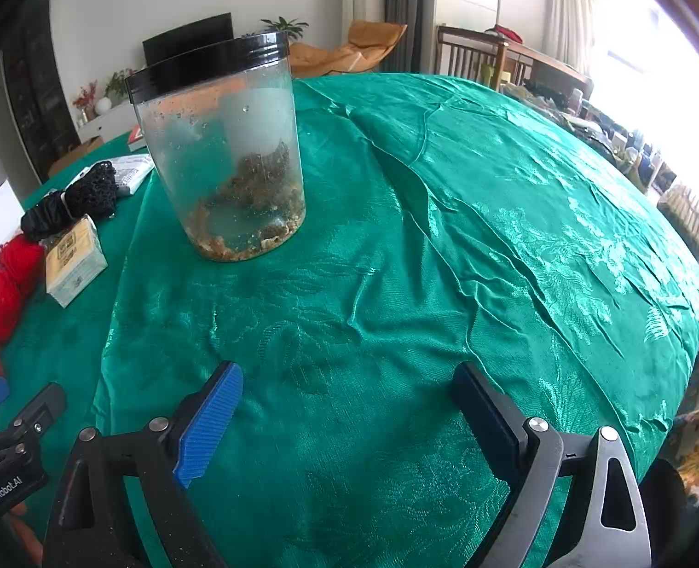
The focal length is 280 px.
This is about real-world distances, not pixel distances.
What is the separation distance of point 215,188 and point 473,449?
162 millimetres

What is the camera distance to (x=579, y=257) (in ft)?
0.52

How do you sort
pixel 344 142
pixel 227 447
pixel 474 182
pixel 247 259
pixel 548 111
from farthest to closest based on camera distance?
pixel 548 111 → pixel 344 142 → pixel 474 182 → pixel 247 259 → pixel 227 447

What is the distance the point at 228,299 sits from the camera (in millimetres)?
140

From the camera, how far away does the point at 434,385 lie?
4.37 inches

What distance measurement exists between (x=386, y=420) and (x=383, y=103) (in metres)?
0.39

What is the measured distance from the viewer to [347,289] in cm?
14.3

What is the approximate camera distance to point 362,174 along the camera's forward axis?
20.8 cm

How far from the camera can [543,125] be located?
1.180 ft

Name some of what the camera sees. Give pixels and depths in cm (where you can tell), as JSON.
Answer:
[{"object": "black lid", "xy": [209, 62], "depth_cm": 7.3}, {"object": "beige tissue pack", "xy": [73, 258]}, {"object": "red yarn ball", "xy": [5, 286]}]

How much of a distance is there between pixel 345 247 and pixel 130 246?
0.17 meters

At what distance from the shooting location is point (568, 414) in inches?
3.74

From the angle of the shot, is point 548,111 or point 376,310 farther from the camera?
point 548,111

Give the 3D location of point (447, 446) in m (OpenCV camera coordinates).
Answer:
(0.039, 0.064, 0.094)

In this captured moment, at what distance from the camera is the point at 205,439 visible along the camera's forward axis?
74 millimetres

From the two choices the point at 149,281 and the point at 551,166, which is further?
the point at 551,166

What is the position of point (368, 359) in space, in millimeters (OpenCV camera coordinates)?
(8, 32, 120)

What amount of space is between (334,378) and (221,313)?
2.66 inches
